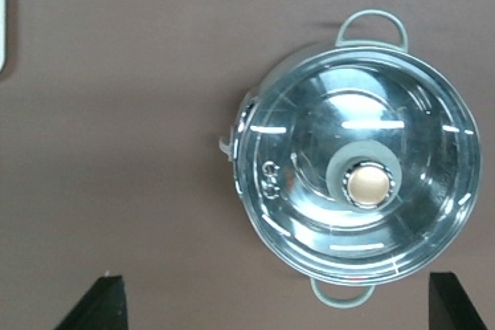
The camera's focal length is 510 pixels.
Distance from the claw tips to the pot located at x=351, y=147 is estimated at 319 millimeters.
